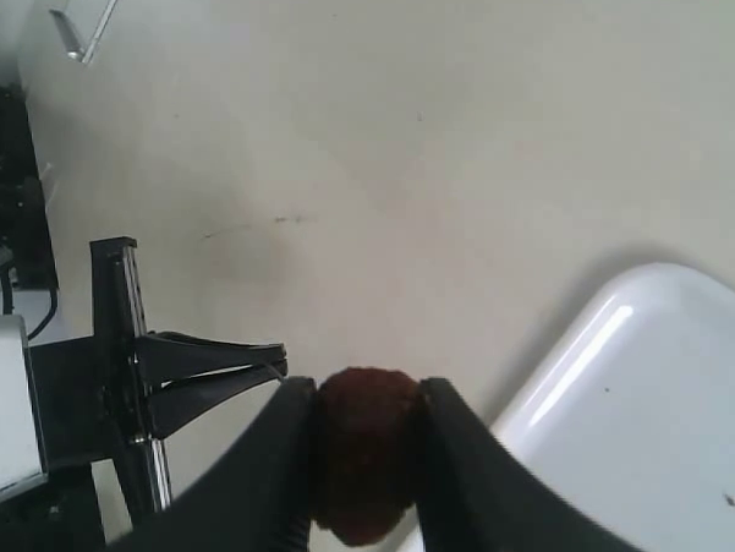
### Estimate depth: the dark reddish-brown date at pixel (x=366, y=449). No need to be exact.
4 in

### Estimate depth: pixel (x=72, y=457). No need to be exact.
11 in

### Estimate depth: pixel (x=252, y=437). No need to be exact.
4 in

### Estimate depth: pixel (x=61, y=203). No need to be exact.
37 in

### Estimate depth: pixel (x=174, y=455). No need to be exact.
20 in

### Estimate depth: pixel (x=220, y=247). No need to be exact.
21 in

